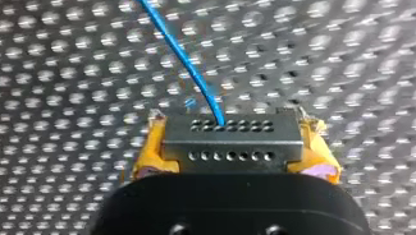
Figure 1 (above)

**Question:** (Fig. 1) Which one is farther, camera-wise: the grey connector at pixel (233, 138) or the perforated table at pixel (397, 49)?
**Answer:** The perforated table.

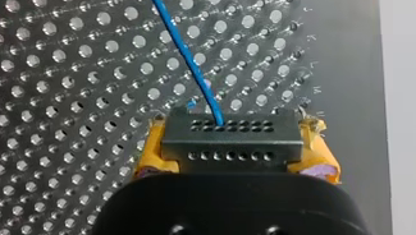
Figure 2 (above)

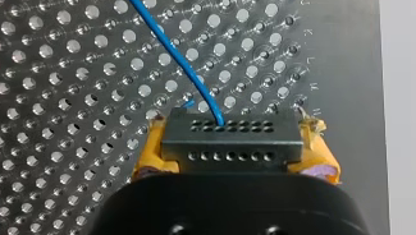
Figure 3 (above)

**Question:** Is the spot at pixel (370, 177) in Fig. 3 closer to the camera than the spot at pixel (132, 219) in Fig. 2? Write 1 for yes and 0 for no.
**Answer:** 0

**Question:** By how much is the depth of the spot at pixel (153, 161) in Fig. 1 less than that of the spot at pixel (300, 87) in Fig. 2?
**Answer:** 195 millimetres.

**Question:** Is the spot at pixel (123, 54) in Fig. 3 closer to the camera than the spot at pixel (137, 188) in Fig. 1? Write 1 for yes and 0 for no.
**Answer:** 0

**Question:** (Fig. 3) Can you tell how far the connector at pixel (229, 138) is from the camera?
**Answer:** Approx. 120 millimetres.

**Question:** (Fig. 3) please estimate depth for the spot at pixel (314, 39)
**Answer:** Approx. 290 millimetres.

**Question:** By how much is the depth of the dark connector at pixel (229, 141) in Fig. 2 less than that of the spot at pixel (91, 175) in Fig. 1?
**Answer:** 225 millimetres.

